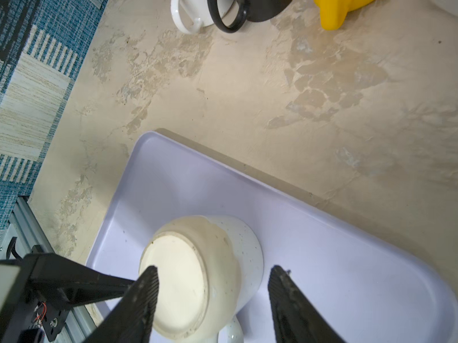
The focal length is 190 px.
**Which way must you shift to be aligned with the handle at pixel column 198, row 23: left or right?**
left

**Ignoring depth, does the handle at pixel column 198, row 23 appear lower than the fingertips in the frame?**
no

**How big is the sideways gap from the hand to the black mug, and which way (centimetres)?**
5.8 cm to the right

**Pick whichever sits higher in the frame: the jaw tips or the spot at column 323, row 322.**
the jaw tips

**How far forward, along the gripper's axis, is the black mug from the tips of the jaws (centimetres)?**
24.6 cm

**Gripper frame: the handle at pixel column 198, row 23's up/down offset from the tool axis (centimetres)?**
14.0 cm up

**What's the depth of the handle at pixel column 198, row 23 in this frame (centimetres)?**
29.2 cm

